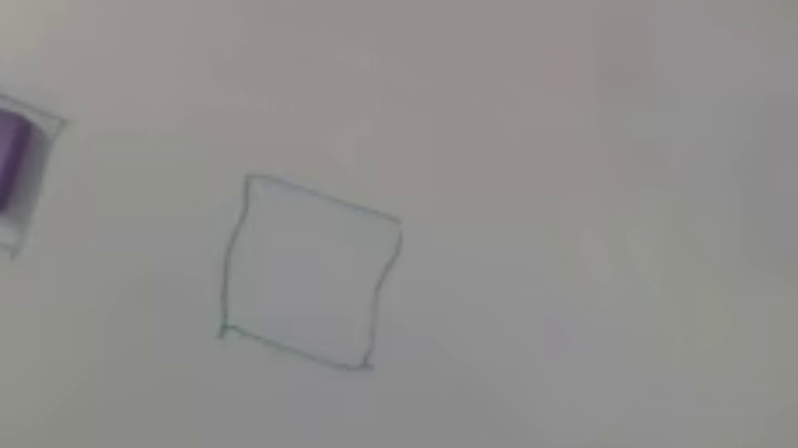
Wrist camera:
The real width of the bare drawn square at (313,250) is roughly 4.7cm.
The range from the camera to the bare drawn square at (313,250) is 34.6cm.
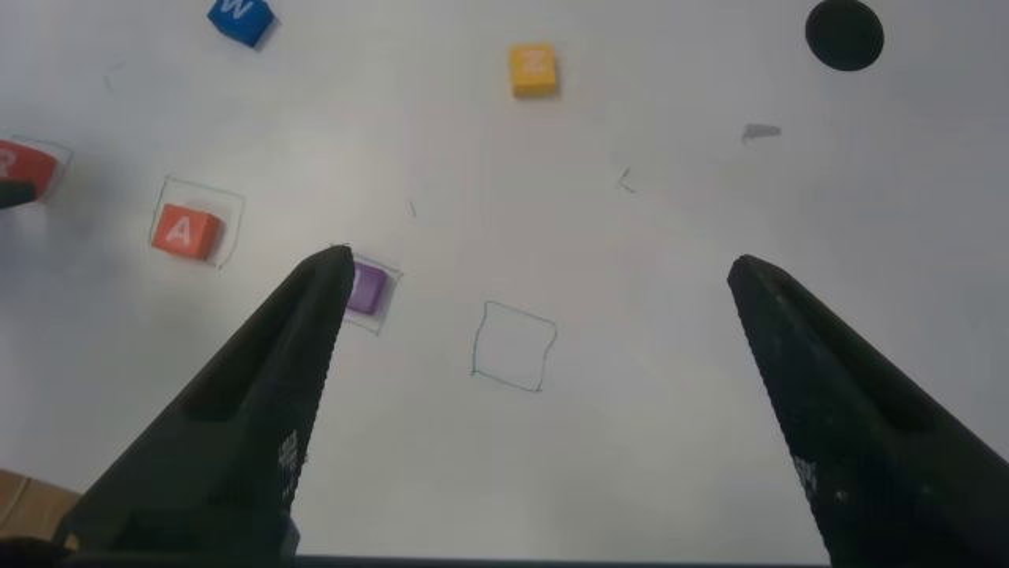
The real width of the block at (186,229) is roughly 3.5cm.
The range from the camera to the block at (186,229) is 32.4cm.
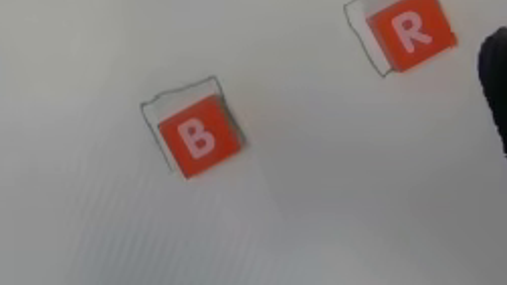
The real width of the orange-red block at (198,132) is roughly 3.2cm.
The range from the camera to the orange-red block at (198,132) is 30.4cm.
